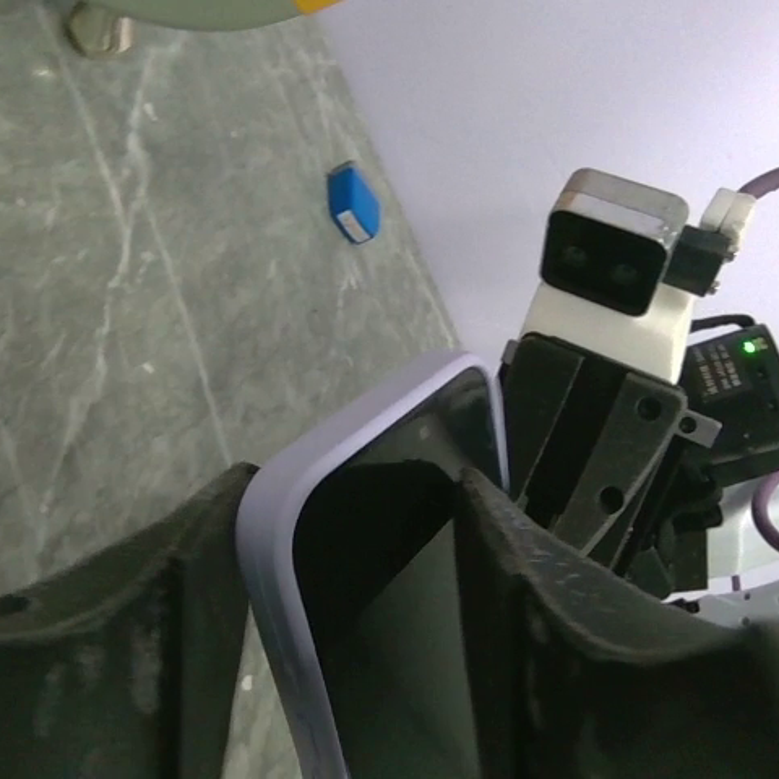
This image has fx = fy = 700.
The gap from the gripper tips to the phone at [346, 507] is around 0.020m.
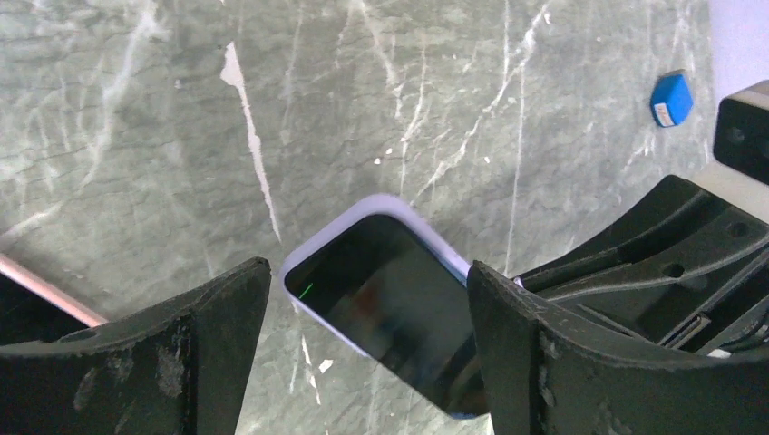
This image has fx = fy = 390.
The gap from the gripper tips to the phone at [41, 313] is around 0.124m.
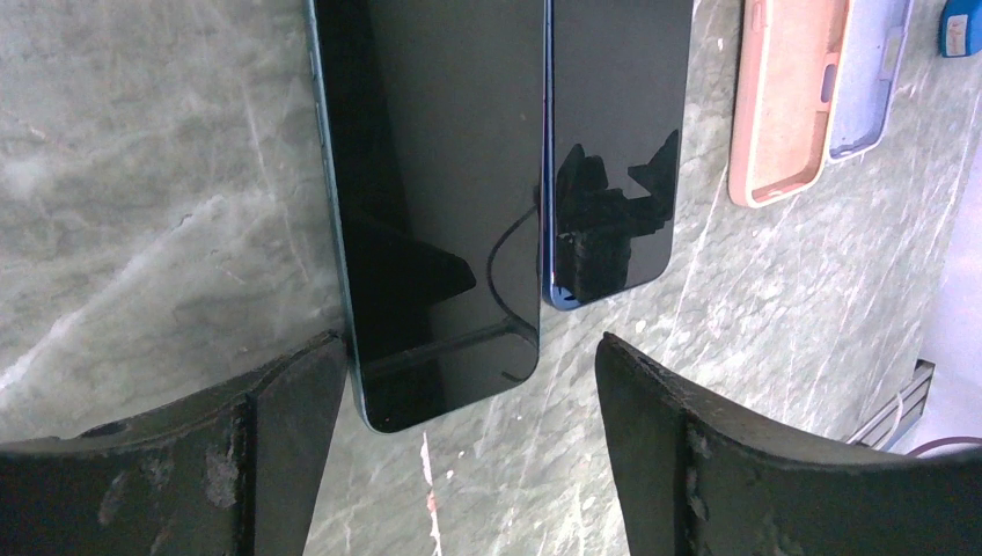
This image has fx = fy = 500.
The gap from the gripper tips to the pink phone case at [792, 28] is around 0.231m.
